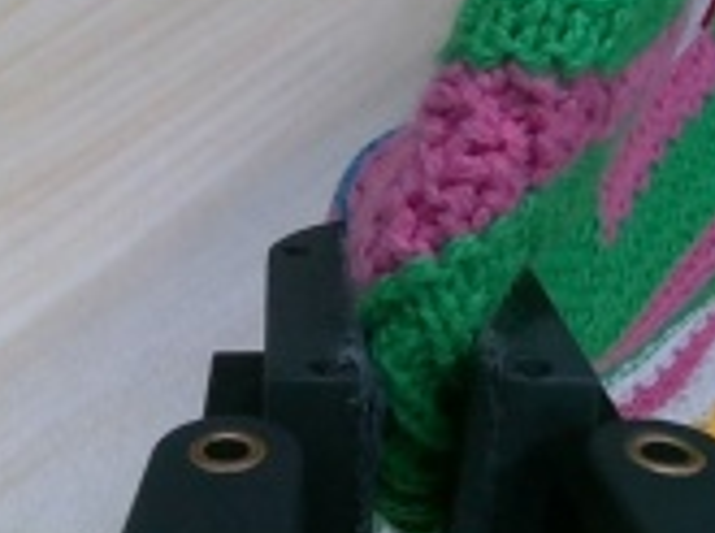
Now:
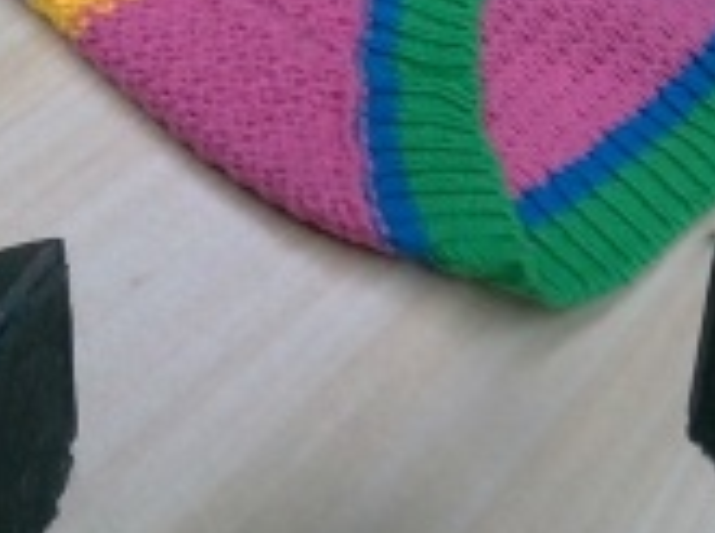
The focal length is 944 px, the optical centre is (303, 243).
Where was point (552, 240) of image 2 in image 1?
out of view
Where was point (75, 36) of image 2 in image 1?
out of view
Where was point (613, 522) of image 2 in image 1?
out of view
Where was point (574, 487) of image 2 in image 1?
out of view
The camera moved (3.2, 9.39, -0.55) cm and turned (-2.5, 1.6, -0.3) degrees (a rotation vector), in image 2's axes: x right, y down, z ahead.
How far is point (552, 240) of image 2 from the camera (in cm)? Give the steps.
Match in image 1: out of view, so can't triangulate
Depth by eye ≈ 16.4 cm
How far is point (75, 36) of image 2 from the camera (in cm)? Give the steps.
Match in image 1: out of view, so can't triangulate
Depth by eye ≈ 17.5 cm
